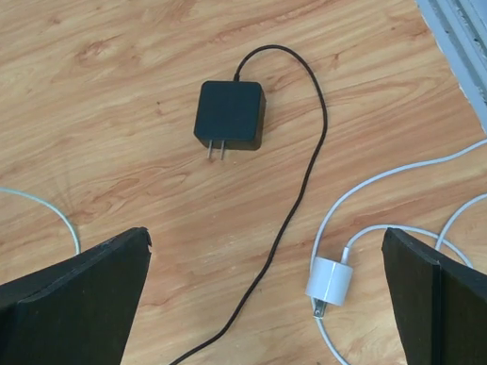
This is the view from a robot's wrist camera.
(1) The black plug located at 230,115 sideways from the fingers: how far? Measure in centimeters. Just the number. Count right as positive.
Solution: -4.4
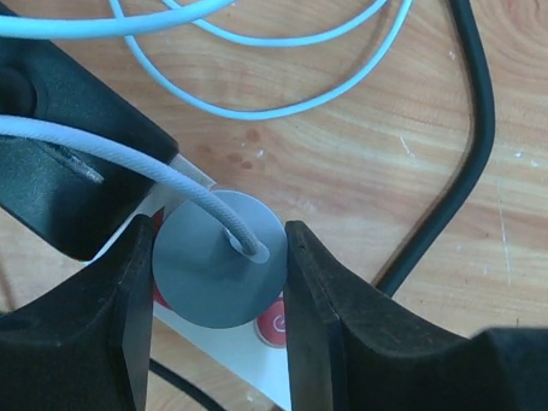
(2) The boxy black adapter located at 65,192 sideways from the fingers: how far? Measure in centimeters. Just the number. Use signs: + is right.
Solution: -3.3
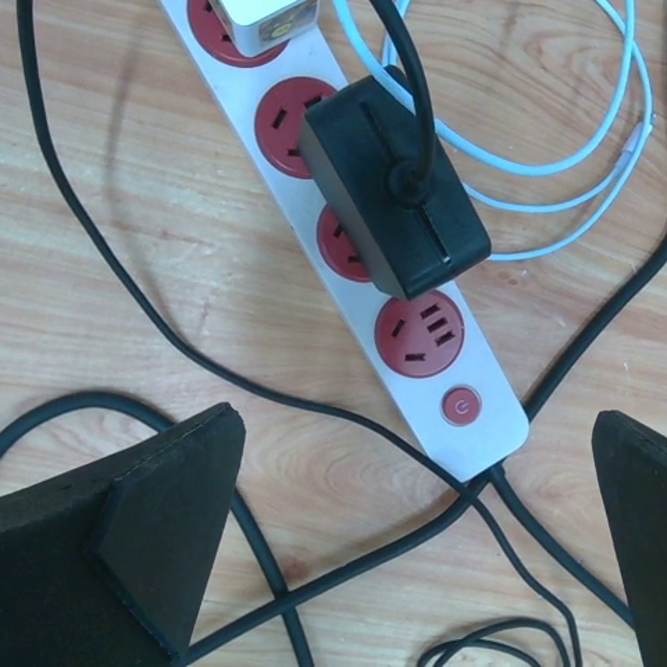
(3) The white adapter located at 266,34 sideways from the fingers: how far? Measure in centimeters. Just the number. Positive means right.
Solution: -5.4
